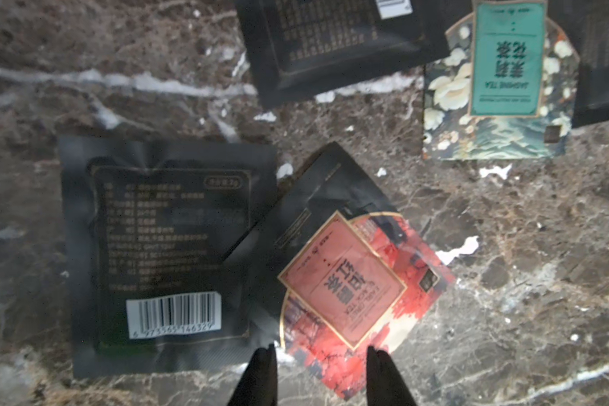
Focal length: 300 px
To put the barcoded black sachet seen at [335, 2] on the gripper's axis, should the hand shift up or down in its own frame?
up

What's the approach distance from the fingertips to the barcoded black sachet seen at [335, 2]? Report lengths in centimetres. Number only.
8.2

